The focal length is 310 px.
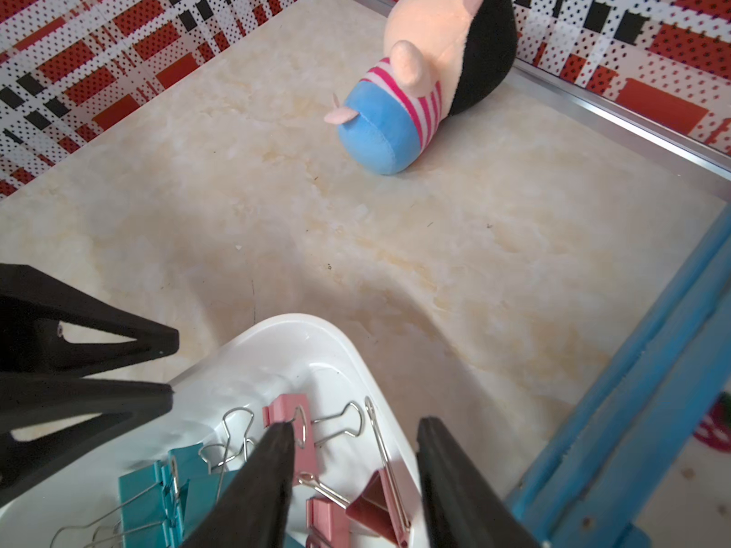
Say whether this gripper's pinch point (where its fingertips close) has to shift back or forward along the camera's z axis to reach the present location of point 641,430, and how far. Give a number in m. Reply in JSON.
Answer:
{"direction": "forward", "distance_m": 0.024}

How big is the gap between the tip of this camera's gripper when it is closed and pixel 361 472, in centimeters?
12.8

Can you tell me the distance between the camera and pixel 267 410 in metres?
0.23

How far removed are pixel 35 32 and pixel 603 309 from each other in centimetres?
69.7

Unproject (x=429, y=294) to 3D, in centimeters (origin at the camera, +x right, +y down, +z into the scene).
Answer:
(5.1, 1.5, 24.9)

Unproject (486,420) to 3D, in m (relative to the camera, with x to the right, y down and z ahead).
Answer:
(0.079, 0.090, 0.207)

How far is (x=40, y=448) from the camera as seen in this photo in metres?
0.13

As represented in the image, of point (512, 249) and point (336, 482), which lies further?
point (512, 249)

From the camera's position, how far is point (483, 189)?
0.28 m

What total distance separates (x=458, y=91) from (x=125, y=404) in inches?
12.15

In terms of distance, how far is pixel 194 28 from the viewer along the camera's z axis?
477 millimetres

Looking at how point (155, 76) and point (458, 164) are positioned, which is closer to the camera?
point (458, 164)

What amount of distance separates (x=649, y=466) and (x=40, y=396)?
220 millimetres

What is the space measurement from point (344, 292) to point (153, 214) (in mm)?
256

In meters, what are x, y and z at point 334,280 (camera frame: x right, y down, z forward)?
(-0.028, 0.005, 0.268)

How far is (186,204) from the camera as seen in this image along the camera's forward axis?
34.3 centimetres

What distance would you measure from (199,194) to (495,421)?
356 mm

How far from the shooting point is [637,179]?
26.0 cm

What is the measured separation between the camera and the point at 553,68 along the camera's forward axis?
343 millimetres

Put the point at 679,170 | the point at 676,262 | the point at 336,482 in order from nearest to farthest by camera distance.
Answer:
the point at 336,482 → the point at 676,262 → the point at 679,170

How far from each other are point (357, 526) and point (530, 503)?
0.10 metres

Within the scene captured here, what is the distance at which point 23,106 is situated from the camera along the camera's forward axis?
1.349 feet

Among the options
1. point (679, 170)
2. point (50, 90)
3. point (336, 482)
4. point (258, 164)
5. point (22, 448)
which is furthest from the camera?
point (50, 90)

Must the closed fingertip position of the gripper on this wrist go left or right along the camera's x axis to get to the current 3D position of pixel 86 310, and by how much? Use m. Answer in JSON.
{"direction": "left", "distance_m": 0.137}

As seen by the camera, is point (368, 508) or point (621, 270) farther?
point (621, 270)

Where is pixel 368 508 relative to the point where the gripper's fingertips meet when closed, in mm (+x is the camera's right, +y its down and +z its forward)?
(5, 67, 69)

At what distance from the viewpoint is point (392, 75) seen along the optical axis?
0.24 m
